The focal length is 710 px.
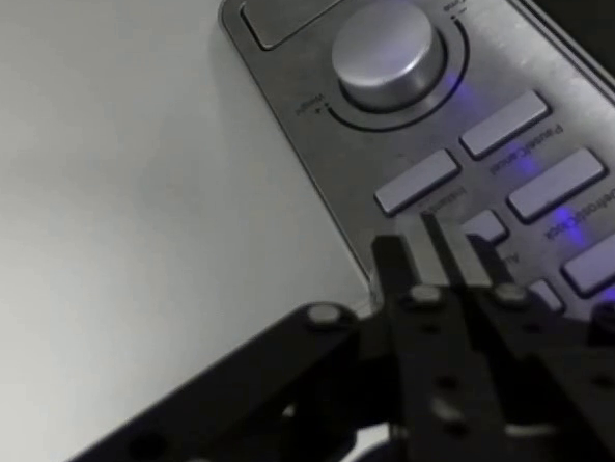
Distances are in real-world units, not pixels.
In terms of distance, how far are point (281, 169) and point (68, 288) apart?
12.5 cm

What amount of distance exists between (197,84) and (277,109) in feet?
0.28

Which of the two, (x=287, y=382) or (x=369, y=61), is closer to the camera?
(x=287, y=382)

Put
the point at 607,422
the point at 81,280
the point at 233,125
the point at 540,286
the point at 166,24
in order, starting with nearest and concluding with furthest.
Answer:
the point at 607,422
the point at 540,286
the point at 166,24
the point at 233,125
the point at 81,280

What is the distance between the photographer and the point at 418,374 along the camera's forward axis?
10.1 centimetres

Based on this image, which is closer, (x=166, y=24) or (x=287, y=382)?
(x=287, y=382)

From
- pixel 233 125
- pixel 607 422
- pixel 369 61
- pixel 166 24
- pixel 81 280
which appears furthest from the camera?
pixel 81 280

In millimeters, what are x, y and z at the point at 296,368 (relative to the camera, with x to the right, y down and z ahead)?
(-2, 20, 109)

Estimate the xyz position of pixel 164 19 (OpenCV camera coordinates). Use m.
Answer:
(-0.054, -0.080, 0.262)

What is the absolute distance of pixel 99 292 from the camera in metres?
0.38

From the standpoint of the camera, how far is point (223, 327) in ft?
1.51

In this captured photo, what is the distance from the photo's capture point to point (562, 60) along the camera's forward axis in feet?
0.61

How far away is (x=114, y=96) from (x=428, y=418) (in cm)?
22.4

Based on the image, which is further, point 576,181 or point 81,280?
point 81,280

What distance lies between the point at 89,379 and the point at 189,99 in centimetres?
22.3

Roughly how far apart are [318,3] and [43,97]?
11.5cm

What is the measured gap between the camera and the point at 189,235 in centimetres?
36.9

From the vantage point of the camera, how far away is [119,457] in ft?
0.30

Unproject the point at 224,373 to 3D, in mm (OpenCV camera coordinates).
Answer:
(-12, 21, 107)

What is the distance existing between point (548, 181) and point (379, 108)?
2.07 inches

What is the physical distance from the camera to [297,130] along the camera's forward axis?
0.21 m

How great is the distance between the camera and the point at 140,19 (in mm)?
257

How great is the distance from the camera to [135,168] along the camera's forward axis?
12.49 inches
